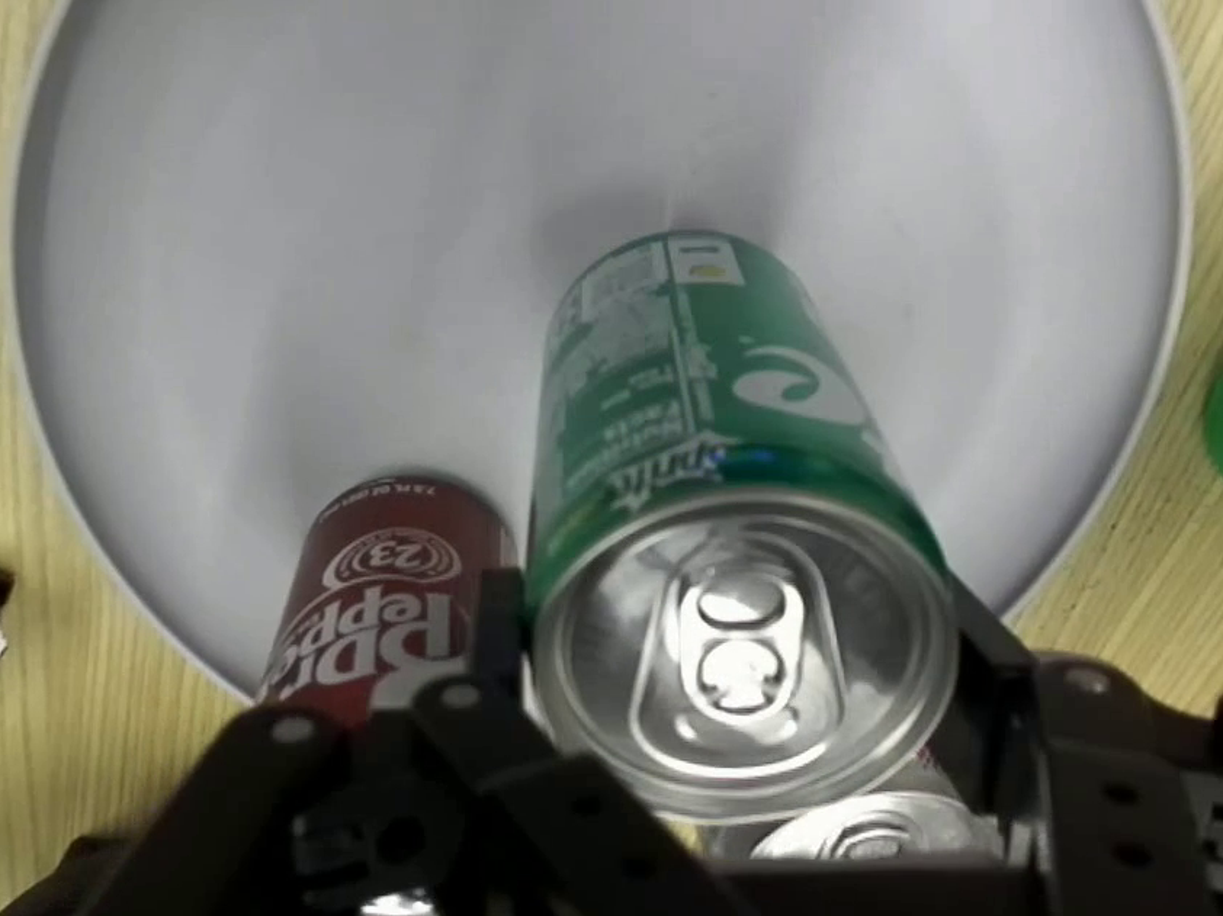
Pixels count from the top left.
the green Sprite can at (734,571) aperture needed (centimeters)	5
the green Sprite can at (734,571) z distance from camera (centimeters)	14
